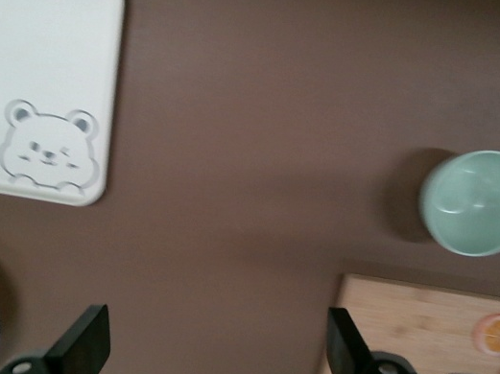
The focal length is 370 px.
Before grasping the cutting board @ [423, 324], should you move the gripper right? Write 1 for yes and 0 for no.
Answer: 1
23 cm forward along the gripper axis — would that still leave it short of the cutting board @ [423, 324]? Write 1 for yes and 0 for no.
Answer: 1
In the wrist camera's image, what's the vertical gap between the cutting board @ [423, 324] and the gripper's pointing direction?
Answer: down 15.9 cm
